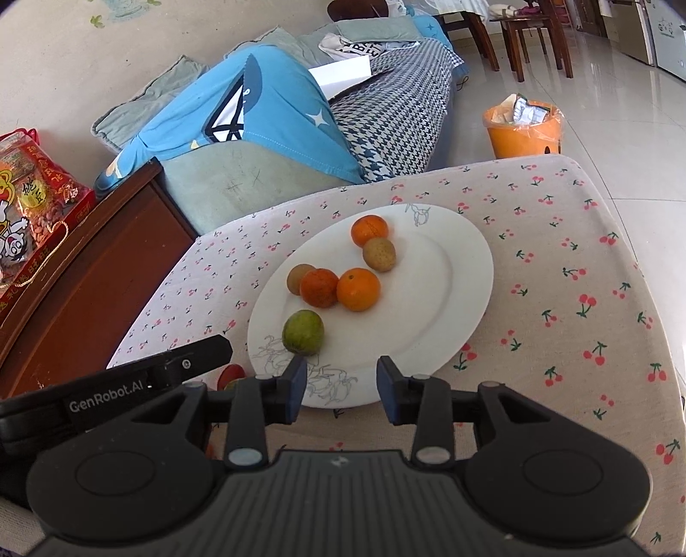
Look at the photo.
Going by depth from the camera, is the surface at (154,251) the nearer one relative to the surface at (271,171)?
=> No.
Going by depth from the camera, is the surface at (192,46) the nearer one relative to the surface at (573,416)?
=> No.
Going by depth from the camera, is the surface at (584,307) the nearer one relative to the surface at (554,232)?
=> Yes.
